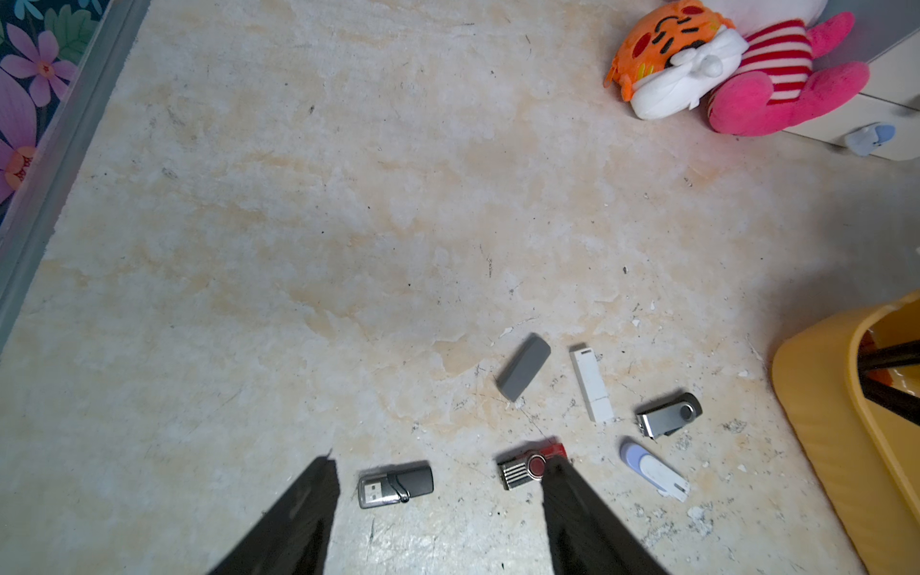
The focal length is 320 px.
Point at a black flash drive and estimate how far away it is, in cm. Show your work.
Position in the image: (391, 488)
Endpoints: (358, 494), (432, 480)
Span in the image = sqrt((432 - 358)^2 + (494 - 480)^2) = 75 px
Physical span: about 5.3 cm
Distance from the camera = focal length * physical span / span in the image = 320 * 5.3 / 75 = 22.6 cm
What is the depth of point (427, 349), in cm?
26.4
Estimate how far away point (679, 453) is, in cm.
27.1
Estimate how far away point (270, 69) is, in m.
0.302
